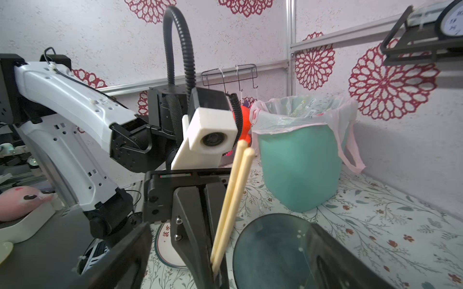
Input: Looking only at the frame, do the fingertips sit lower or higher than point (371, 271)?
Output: higher
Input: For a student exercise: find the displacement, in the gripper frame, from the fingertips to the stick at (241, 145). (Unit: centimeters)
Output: 0.5 cm right; 5.5 cm up; 0.0 cm forward
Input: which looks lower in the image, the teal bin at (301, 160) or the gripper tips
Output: the gripper tips
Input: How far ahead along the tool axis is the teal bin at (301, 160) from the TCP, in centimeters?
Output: 25.9 cm
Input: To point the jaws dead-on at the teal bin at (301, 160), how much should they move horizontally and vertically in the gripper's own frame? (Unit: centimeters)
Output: 16.6 cm right; 11.9 cm down
